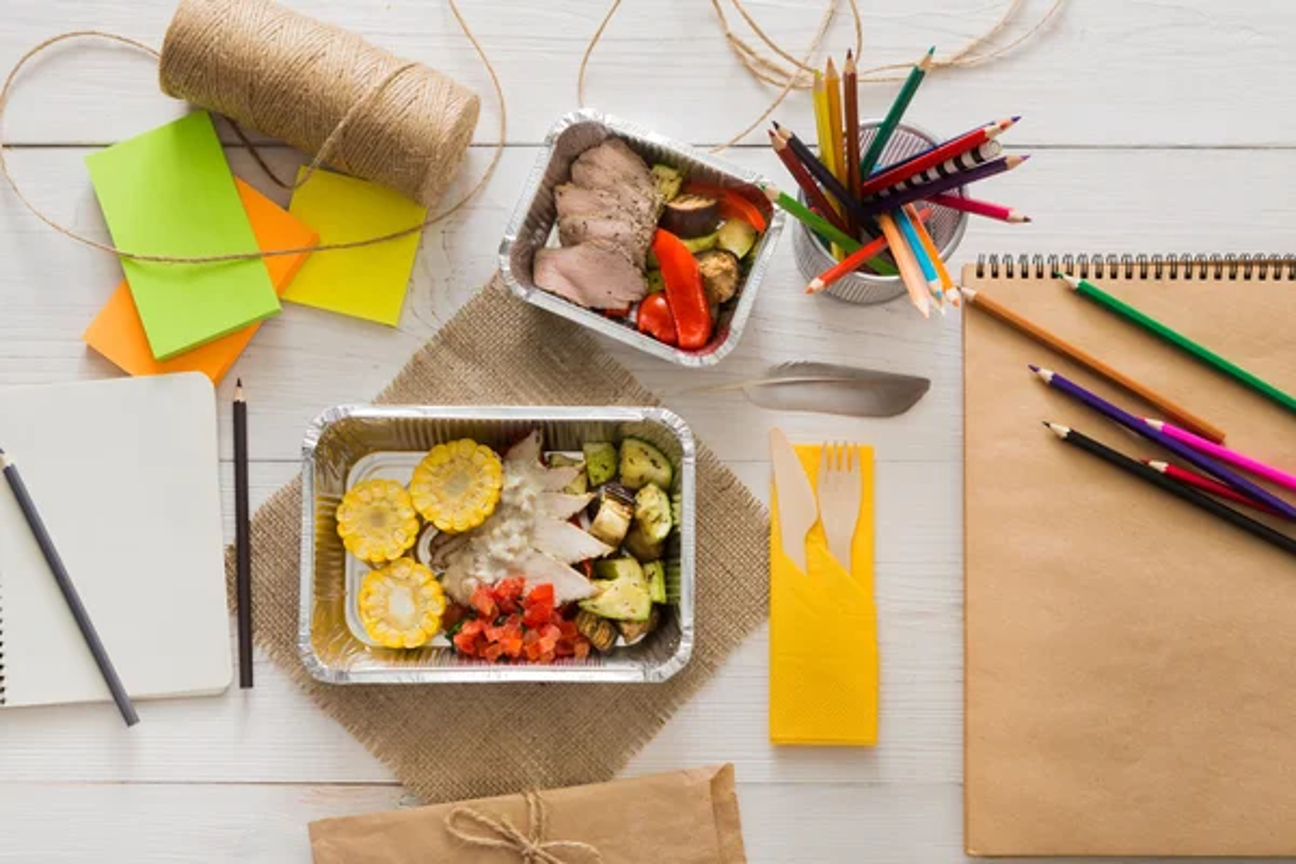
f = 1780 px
Is the aluminum foil food container at column 497, row 428 small enough across to fit a 10 centimeters opening? -> No
what's the real distance the black pencil at column 243, row 538 to the orange sticky note at column 223, row 351
Answer in cm. -> 10.8
For a 40 centimeters opening, is the woven jute mat narrow enough? -> Yes
For this image, determine the depth of the aluminum foil food container at column 497, row 428. Answer in cm. -> 98.9
